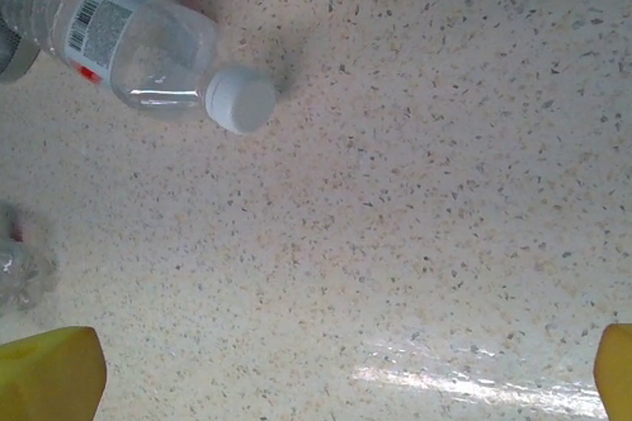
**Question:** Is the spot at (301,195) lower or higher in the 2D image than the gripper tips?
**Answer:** In the 2D image, the spot at (301,195) appears higher than the gripper tips.

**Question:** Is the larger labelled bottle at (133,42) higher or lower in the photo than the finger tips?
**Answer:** In the photo, the larger labelled bottle at (133,42) appears higher than the finger tips.

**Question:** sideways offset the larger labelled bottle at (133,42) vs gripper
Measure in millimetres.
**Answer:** Around 105 millimetres to the left.

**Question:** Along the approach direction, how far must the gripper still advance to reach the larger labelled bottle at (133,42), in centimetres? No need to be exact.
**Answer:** 18 centimetres.

